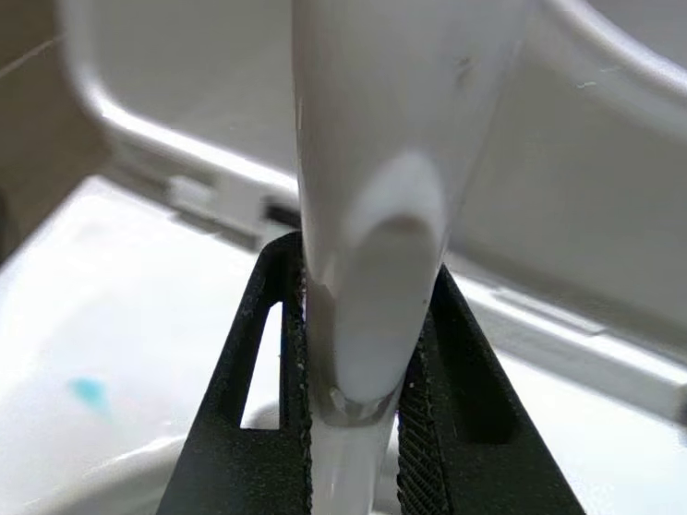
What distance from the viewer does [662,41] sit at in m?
0.16

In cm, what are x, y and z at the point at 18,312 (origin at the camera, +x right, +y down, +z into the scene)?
(-12.3, 2.1, 21.3)

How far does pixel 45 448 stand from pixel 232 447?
0.462 ft

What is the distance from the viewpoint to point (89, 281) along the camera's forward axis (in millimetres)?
226

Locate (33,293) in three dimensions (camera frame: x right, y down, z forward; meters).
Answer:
(-0.119, 0.014, 0.219)

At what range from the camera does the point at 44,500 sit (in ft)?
0.58

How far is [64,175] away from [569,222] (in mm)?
638

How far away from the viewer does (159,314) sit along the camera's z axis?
0.22m

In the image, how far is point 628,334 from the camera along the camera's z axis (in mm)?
211

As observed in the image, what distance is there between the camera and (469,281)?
8.86 inches

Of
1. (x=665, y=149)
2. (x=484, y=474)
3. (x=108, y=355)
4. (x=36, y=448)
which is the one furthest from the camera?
(x=108, y=355)

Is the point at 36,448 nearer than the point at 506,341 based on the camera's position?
Yes

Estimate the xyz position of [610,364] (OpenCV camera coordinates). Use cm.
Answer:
(9.6, 3.9, 22.1)

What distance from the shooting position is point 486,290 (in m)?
0.22

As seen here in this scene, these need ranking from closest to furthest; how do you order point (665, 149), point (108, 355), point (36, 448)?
point (665, 149) < point (36, 448) < point (108, 355)

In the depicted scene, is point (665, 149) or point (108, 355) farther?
point (108, 355)

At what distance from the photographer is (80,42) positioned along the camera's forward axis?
215 mm

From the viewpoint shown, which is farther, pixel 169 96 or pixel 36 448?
pixel 169 96

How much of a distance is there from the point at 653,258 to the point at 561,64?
69 mm

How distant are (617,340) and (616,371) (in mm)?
12

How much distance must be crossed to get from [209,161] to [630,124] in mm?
139

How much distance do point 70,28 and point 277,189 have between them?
0.10m

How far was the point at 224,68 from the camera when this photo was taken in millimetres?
200
